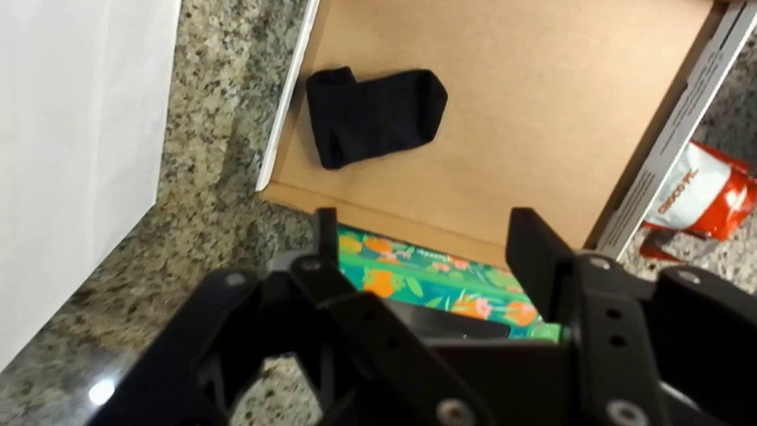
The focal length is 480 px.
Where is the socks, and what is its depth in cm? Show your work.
Position in the image: (379, 117)
Edges: (311, 124), (446, 93)
Apparent size = √((446 − 311)² + (124 − 93)²) = 139 px
True size ≈ 14.2 cm
Depth = focal length × true size ÷ apparent size = 480 × 14.2 ÷ 139 = 49.0 cm
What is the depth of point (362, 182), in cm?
53.3
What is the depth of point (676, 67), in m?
0.498
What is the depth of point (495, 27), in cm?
48.0
